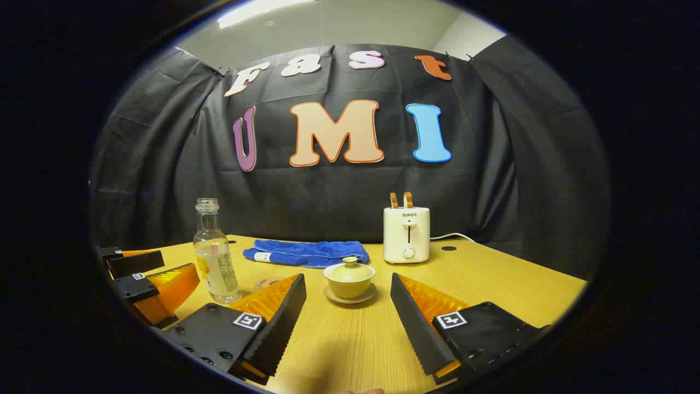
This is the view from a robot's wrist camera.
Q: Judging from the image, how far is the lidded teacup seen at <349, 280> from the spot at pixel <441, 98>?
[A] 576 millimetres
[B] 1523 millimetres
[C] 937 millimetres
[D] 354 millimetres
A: [C] 937 millimetres
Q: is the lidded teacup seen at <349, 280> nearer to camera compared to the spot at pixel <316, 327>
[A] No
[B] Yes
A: [A] No
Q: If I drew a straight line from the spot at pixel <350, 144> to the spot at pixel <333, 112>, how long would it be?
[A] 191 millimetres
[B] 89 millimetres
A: [A] 191 millimetres
